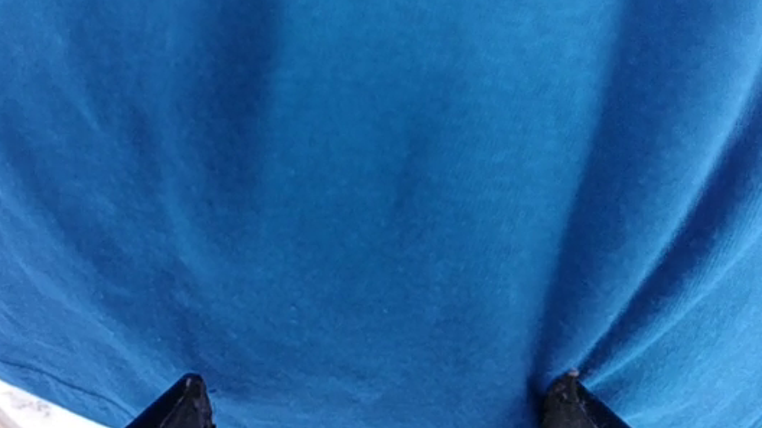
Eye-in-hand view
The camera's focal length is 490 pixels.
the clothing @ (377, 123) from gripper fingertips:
6.4 centimetres
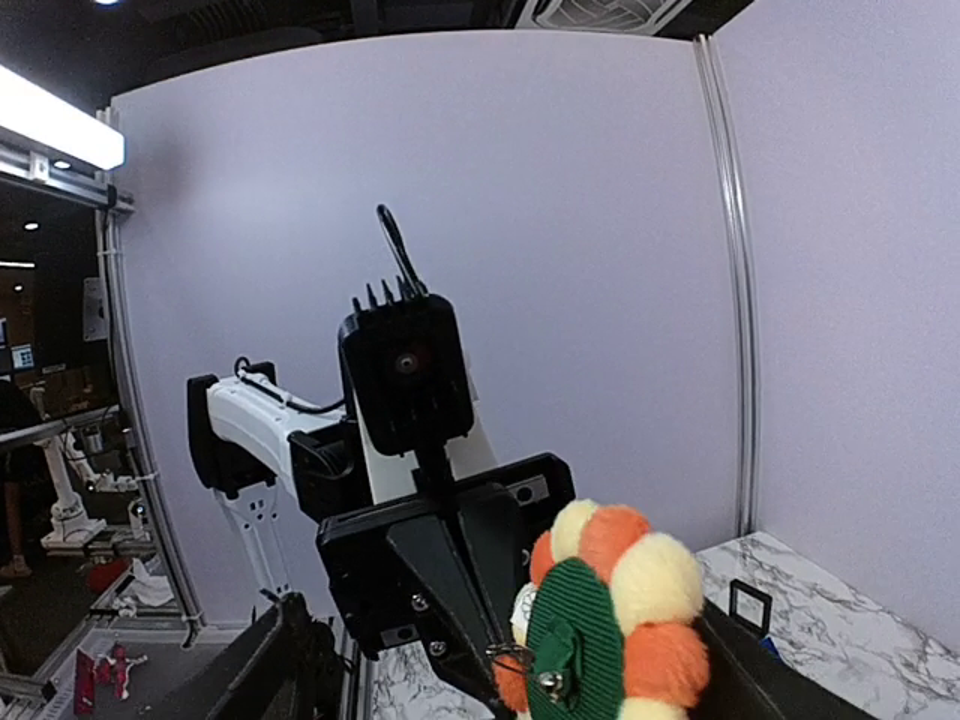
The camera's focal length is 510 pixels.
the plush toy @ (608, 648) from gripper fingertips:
3.1 centimetres
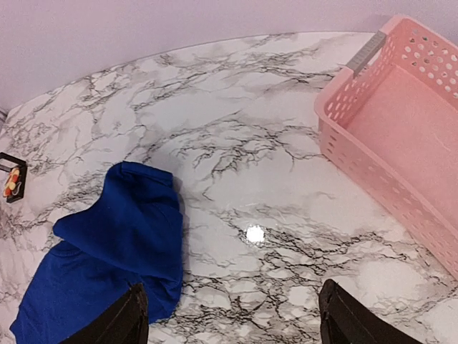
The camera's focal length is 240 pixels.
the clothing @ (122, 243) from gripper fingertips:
17.8 centimetres
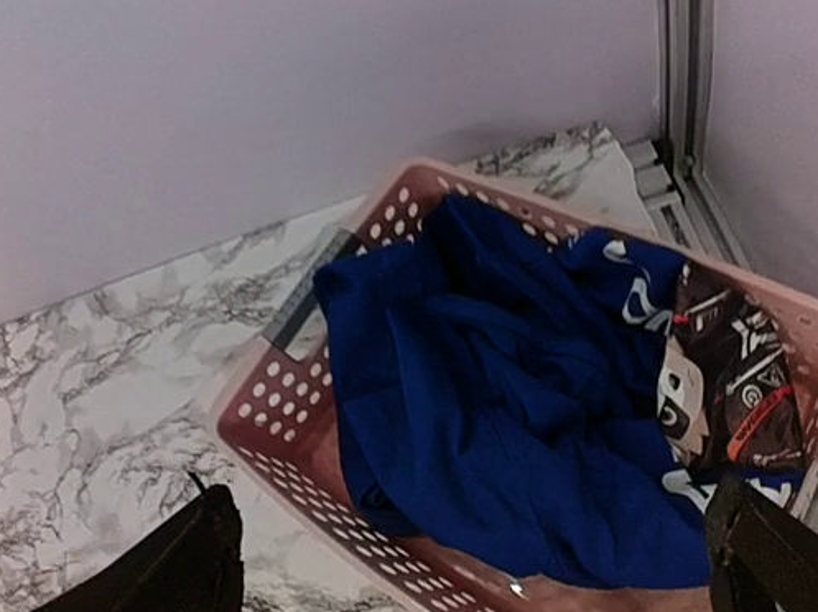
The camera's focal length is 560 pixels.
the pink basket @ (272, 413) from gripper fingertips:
24.6 centimetres
